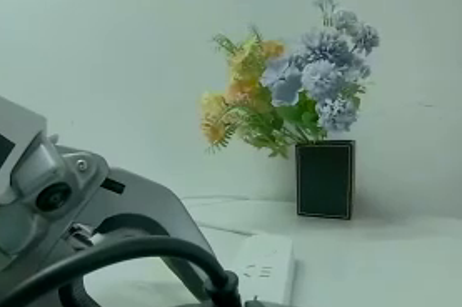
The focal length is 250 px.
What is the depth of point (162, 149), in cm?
57.7
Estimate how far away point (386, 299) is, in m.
0.20
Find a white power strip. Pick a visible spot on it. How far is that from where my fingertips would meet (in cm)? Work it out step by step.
Where the fingertips would meet: pixel (212, 291), depth ≈ 10.7 cm
White power strip: pixel (259, 269), depth ≈ 21.6 cm
Forward = object depth - fingertip depth = 21.6 - 10.7 = 10.9 cm
Right of the fingertips ≈ 3.5 cm
Down from the fingertips ≈ 3.3 cm
Total distance = √(forward² + right² + down²) = √(10.9² + 3.5² + 3.3²) = 11.9 cm
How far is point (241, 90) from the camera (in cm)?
33.8
